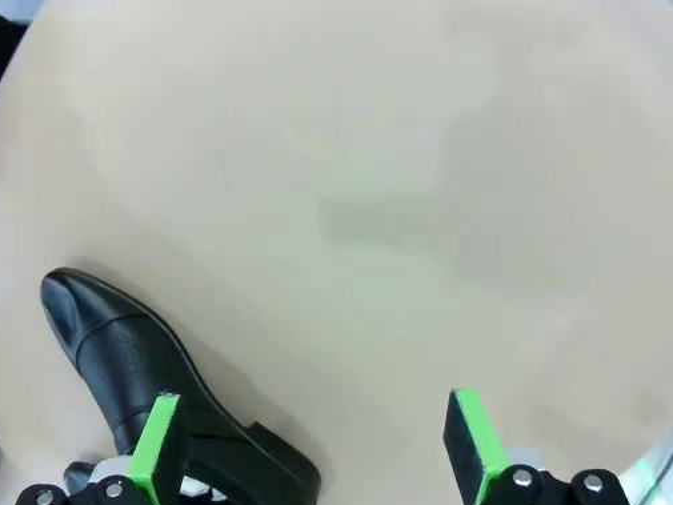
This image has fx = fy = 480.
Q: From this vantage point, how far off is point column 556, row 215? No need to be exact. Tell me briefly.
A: Somewhere near 11 inches.
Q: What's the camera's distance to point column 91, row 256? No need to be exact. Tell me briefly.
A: Roughly 14 inches from the viewpoint.
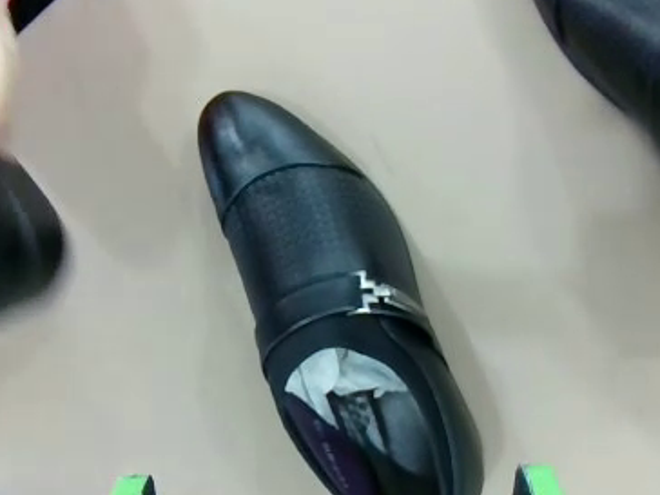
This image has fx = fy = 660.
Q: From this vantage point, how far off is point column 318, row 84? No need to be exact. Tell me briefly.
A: Somewhere near 15 inches.
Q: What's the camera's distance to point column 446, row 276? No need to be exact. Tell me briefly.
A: Roughly 15 inches from the viewpoint.
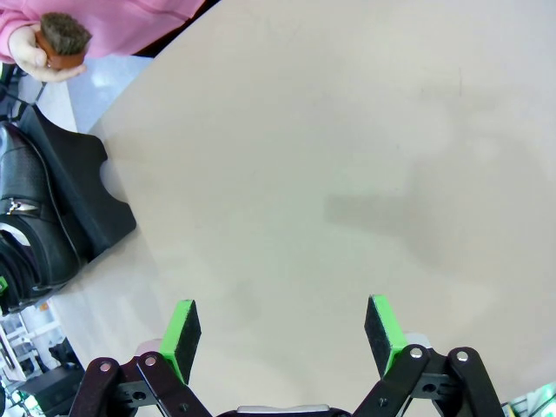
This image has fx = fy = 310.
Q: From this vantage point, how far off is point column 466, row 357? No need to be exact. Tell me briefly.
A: Somewhere near 3 inches.
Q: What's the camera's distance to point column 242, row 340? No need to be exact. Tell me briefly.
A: Roughly 15 inches from the viewpoint.
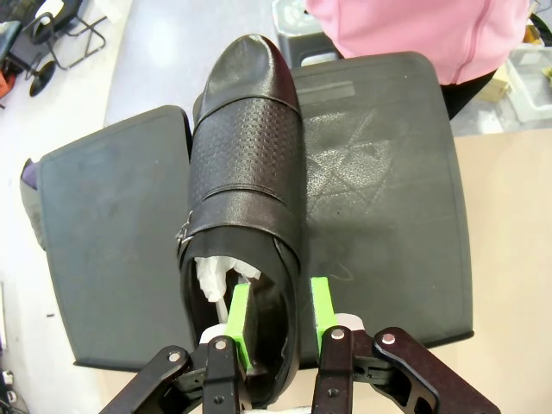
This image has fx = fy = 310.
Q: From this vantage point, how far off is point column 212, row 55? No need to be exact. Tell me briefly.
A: Somewhere near 62 inches.
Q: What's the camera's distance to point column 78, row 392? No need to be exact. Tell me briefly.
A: Roughly 51 inches from the viewpoint.
